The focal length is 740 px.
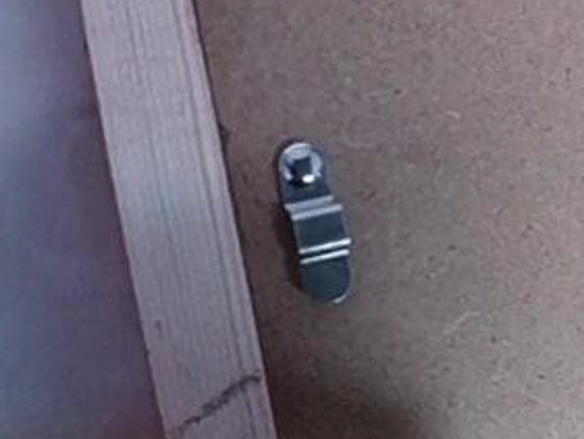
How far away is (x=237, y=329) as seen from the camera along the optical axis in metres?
0.095

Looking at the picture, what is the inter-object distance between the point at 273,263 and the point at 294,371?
0.69 inches

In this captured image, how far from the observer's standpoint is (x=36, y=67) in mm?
108

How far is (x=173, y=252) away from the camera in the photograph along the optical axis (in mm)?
94

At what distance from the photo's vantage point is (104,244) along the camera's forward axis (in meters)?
0.112

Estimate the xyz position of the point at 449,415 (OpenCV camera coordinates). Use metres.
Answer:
(0.027, 0.033, 0.121)

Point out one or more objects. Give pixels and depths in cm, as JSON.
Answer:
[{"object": "small metal turn clip", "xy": [316, 221], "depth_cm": 11.3}]

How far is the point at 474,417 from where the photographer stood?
0.401 ft

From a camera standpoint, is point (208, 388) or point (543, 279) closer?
point (208, 388)

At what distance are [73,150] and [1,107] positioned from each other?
0.014 meters

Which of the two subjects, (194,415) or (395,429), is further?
(395,429)

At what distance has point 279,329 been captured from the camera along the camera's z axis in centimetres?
11.4

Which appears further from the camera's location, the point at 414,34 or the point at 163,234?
the point at 414,34

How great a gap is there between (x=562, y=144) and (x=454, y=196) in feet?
0.078

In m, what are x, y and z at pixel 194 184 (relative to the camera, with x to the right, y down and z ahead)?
(-0.013, -0.005, 0.095)

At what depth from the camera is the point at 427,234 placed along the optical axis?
0.392 ft

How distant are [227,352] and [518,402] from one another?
0.059 m

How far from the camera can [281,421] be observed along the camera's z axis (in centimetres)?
11.5
